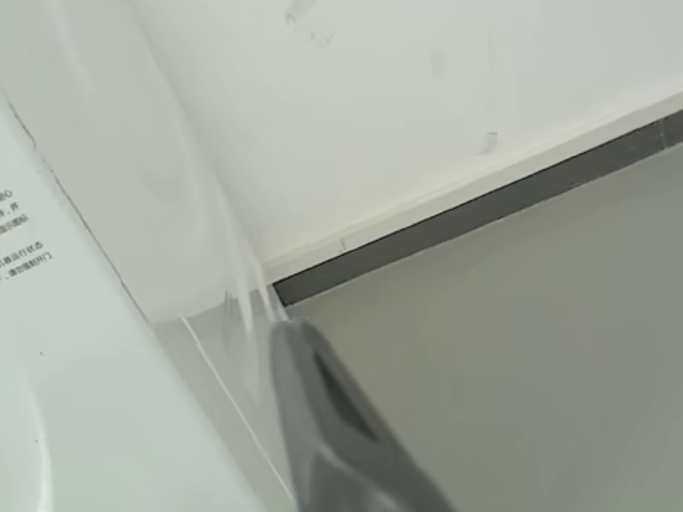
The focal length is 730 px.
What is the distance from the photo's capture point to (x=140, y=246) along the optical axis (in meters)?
0.376

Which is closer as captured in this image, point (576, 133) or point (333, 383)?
point (333, 383)

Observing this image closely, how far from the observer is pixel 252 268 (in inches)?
32.96

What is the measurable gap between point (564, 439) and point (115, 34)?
1.798 ft

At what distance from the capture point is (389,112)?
0.985 metres

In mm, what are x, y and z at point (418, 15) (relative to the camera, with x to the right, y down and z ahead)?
(83, -283, 934)

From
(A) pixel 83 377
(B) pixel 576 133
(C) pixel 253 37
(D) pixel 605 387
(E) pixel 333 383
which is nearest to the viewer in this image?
(E) pixel 333 383

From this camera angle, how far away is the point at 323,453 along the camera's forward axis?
0.089m

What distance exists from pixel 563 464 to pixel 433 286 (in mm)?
327

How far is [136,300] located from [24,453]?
0.129 metres

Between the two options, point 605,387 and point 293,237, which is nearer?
point 605,387

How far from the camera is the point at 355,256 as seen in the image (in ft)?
3.476

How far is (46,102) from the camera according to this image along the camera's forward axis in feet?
1.038

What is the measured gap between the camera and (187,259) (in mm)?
487

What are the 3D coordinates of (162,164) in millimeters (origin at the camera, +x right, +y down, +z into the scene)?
(-135, -73, 555)

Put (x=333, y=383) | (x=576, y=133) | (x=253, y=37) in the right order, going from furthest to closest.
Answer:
(x=576, y=133), (x=253, y=37), (x=333, y=383)

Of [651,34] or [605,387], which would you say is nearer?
[605,387]

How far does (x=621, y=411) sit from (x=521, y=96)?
42.3 centimetres

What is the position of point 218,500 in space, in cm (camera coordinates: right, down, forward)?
(-6.5, 13.5, 39.3)

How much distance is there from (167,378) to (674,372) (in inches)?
22.56

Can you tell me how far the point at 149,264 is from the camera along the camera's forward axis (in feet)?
1.241

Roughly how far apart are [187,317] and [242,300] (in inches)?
9.46

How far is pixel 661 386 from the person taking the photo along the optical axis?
0.764 m
